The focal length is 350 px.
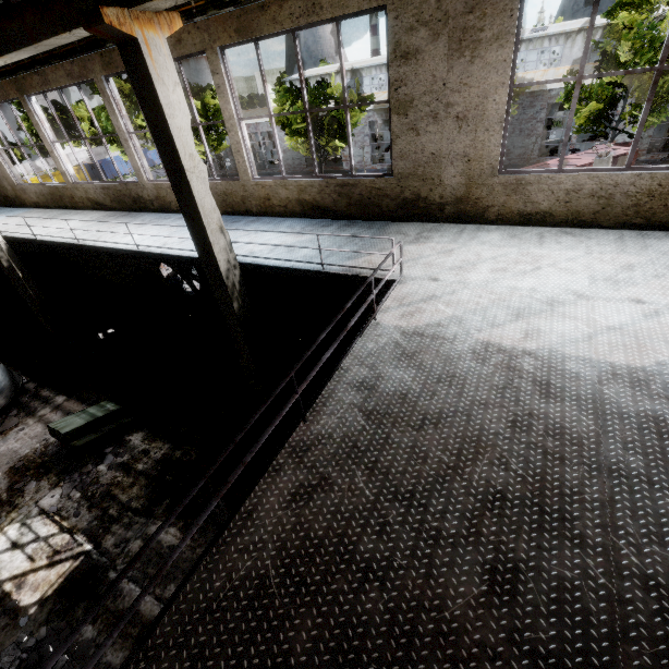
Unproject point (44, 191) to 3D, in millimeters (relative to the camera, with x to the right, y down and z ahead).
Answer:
(-11200, -5528, 13493)

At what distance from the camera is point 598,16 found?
36887 mm

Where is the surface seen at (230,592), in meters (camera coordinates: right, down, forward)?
(-0.70, 1.74, 2.37)

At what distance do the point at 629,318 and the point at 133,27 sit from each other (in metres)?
7.14

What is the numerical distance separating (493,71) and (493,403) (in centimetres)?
535

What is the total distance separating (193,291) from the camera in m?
12.7

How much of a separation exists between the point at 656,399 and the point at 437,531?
7.86ft

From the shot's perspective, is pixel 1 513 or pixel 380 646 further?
pixel 1 513

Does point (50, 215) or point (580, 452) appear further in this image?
point (50, 215)

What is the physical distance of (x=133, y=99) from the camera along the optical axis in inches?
1274

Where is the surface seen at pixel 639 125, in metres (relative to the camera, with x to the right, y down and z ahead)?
(4.51, -3.09, 5.11)

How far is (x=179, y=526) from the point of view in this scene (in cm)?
699

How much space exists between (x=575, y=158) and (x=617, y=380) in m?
15.6

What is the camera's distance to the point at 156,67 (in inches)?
191

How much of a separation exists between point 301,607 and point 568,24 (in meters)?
54.9

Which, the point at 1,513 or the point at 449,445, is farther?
the point at 1,513

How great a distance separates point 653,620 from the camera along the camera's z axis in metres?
1.97

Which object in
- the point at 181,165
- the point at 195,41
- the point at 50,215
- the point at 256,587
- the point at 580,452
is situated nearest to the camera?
the point at 256,587

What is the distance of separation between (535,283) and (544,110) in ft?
77.8

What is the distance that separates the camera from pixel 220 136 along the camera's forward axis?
28.6m

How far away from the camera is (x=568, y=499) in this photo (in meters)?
2.55

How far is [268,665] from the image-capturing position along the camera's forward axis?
6.71ft

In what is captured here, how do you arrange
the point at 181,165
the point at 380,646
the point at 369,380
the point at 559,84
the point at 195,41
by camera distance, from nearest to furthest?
the point at 380,646 < the point at 369,380 < the point at 181,165 < the point at 195,41 < the point at 559,84
